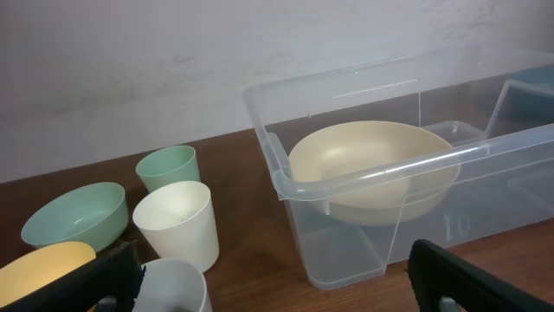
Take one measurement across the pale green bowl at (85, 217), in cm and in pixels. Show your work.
Physical size ~ 11.9 cm
Edge pixels: (31, 217), (127, 217)
Size in pixels = 127 - 31 = 96 px
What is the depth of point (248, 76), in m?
0.578
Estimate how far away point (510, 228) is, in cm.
30.0
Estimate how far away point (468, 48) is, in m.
0.443
